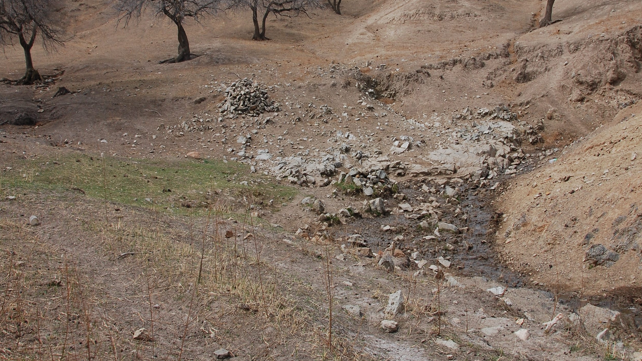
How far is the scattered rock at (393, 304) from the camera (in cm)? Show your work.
Opposite edges: (396, 291), (396, 314)
Real span ≈ 27.3 cm
Span in pixels = 314 − 291 = 23 px
Focal length ≈ 460 px
Distance = focal length × real span ÷ span in pixels = 460 × 27.3 ÷ 23 = 546.0 cm
